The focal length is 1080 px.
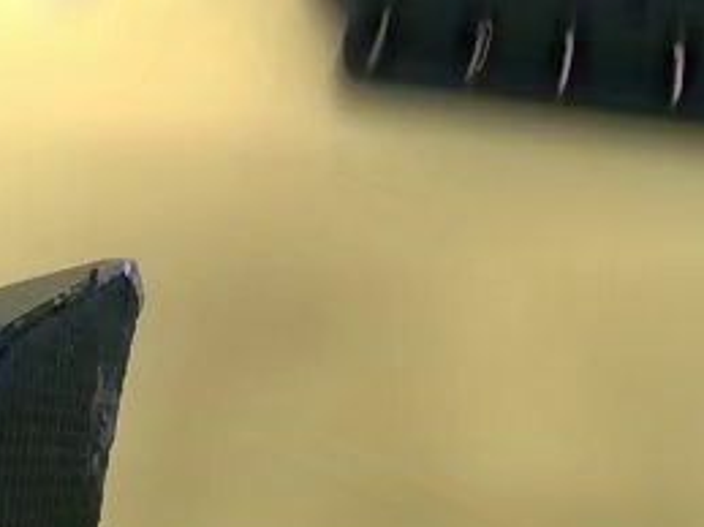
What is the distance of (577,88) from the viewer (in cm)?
16.7

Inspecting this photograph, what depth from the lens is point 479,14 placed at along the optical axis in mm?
167

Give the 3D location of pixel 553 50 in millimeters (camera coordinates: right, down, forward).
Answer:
(32, -34, 168)

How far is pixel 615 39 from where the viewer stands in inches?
6.42

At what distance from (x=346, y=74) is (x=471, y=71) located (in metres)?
0.021

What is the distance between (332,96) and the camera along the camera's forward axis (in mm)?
190

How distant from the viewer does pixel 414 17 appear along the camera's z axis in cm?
17.1

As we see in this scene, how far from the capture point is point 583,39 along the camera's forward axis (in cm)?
16.5

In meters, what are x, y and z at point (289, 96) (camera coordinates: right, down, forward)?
(-0.011, -0.030, 0.191)

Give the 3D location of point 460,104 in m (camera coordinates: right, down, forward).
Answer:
(0.019, -0.028, 0.185)

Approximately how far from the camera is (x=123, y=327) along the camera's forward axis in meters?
0.099

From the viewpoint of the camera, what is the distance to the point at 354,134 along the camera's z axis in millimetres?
185

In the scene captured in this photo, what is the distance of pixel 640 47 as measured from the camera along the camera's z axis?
0.163 meters
